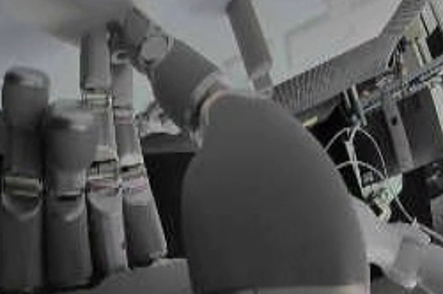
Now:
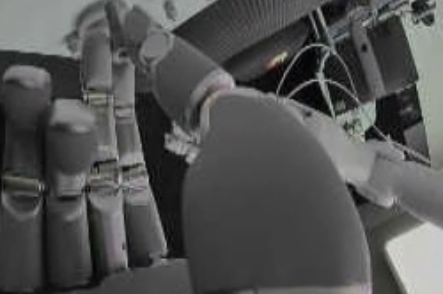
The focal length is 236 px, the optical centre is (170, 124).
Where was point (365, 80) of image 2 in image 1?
[394, 153]
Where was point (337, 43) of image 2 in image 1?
[368, 113]
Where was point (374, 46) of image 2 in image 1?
[404, 119]
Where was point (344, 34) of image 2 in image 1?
[375, 104]
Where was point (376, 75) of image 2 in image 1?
[405, 147]
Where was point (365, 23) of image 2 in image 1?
[396, 95]
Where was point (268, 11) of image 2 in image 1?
[309, 93]
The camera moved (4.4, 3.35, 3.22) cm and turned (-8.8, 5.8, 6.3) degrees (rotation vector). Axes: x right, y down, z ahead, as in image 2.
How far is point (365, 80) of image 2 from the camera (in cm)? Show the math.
Match in image 1: (394, 153)
Lens distortion: too large to triangulate
Depth by eye ≈ 102.1 cm
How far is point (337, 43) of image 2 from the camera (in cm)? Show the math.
Match in image 1: (368, 113)
Lens distortion: too large to triangulate
Depth by eye ≈ 112.0 cm
